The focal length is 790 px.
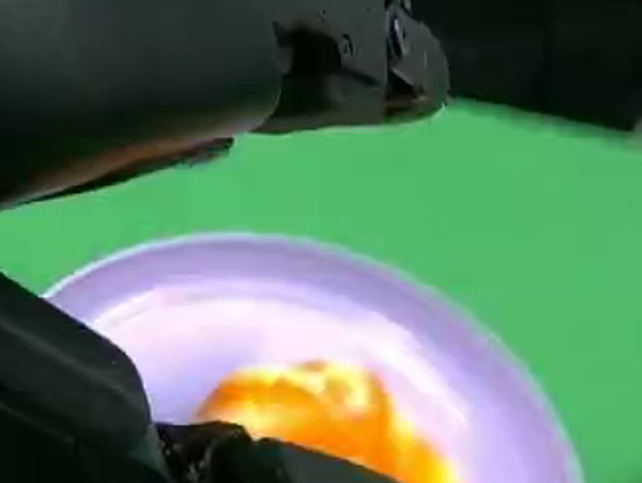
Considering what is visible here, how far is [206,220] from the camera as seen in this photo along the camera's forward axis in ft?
1.246

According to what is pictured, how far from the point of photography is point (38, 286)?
1.026 feet

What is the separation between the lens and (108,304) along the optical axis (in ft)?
0.983

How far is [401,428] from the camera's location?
286mm

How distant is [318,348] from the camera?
31.6 centimetres

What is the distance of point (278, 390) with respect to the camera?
0.258m

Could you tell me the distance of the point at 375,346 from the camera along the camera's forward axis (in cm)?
32.5

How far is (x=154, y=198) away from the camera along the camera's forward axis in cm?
38.6
